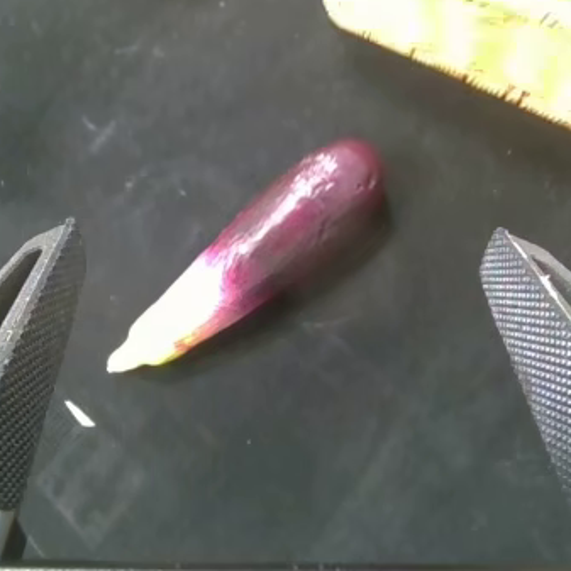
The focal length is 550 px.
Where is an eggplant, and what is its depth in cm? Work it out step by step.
Location: (263, 251)
Opposite edges: (129, 370), (379, 156)
Size in the image = √((379 − 129)² + (370 − 156)²) = 329 px
Actual size ≈ 16.4 cm
Depth = focal length × actual size ÷ size in the image = 550 × 16.4 ÷ 329 = 27.4 cm
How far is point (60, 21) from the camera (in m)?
0.384
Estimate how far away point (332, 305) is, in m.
0.275
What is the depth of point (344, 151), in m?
0.261
